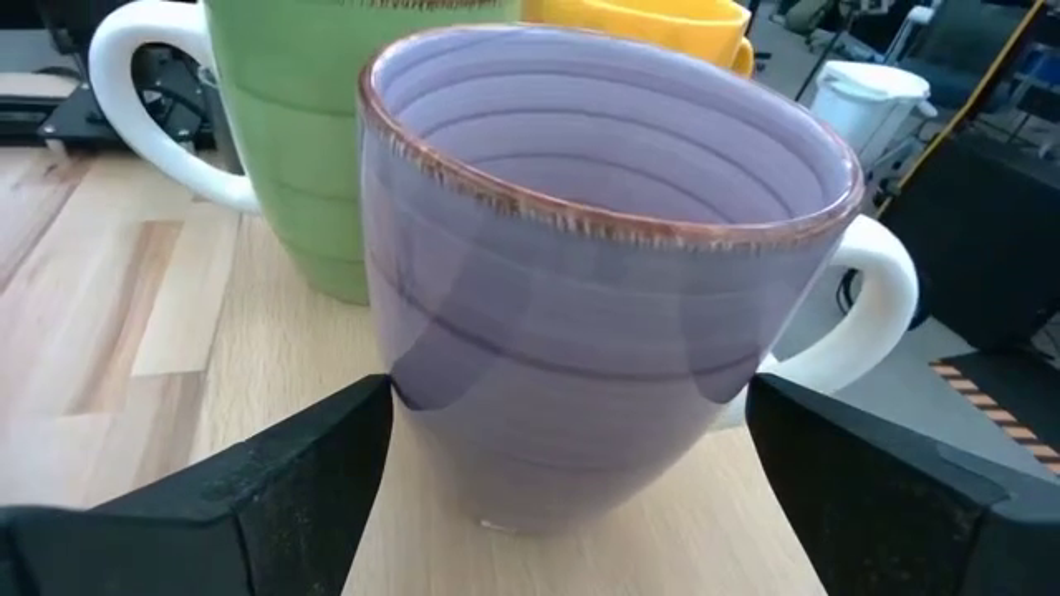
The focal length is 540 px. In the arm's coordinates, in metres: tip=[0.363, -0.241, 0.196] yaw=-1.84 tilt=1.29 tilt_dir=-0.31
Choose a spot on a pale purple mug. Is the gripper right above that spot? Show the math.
Pale purple mug: at (605, 264)
Spot straight below the gripper: (532, 533)
Offset right in the image ~ -0.008 m, ignoring height (the point only appears right of the landing spot because of the viewpoint)
Offset up in the image ~ -0.021 m, ignoring height (the point only appears above the landing spot because of the viewpoint)
Image right, in the arm's axes = (cos(yaw), sin(yaw)) = (cos(-1.84), sin(-1.84)) = (-0.266, -0.964)
Image up, in the arm's axes = (-sin(yaw), cos(yaw)) = (0.964, -0.266)
Move = offset right * image right + offset up * image up = -0.008 * (-0.266, -0.964) + (-0.021) * (0.964, -0.266) = (-0.018, 0.013) m
Target = tip + move = (0.363, -0.241) + (-0.018, 0.013) = (0.345, -0.228) m
Distance to move = sqrt((-0.018)**2 + 0.013**2) = 0.022 m
Lined up (within 0.02 m)? 0.022 >= 0.02, so no
